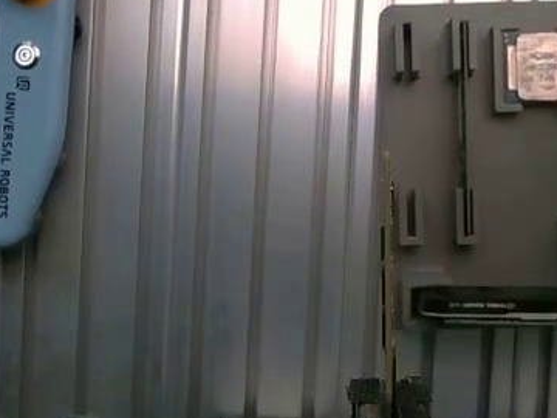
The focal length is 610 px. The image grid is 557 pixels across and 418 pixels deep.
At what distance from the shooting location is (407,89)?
1.307 ft

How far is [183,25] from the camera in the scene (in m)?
0.429

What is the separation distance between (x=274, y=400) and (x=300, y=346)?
0.136 feet

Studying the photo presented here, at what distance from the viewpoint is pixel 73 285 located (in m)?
0.443

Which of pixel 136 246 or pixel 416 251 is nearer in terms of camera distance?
pixel 416 251

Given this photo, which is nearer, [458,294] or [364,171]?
[458,294]

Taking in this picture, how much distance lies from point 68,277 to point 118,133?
0.106m

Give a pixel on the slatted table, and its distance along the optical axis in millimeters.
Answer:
(228, 197), 425 millimeters

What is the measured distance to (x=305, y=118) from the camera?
416mm

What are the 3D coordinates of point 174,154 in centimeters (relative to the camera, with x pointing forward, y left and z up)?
(43.0, 7.1, 3.8)

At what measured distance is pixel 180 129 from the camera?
429 mm

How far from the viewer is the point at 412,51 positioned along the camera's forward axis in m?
0.379

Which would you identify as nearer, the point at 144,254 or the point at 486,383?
the point at 486,383

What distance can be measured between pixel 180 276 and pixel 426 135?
193 millimetres

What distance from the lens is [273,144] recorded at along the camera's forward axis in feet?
1.378

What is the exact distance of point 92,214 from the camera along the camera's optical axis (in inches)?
17.30

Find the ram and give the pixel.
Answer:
(387,274)

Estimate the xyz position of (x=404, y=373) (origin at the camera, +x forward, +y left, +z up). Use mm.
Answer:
(411, -86, -112)

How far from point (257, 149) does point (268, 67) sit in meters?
0.057
